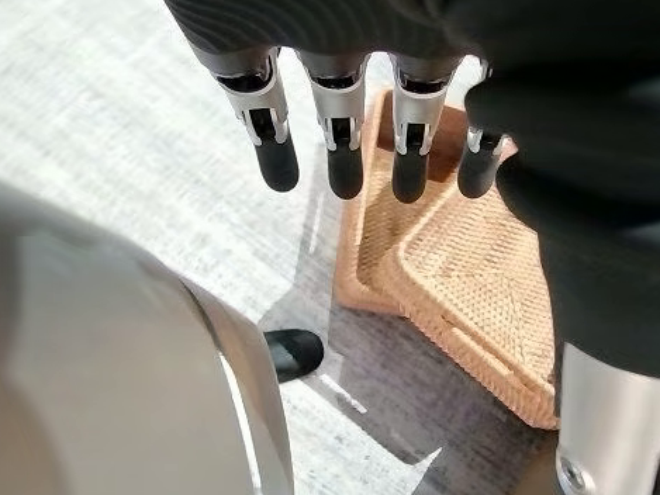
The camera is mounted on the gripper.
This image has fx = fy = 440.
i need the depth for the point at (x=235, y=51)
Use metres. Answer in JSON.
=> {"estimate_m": 0.102}
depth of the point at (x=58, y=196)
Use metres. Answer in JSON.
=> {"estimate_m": 0.597}
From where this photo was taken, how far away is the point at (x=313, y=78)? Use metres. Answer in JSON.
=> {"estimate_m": 0.142}
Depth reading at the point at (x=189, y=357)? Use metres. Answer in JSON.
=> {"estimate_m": 0.107}
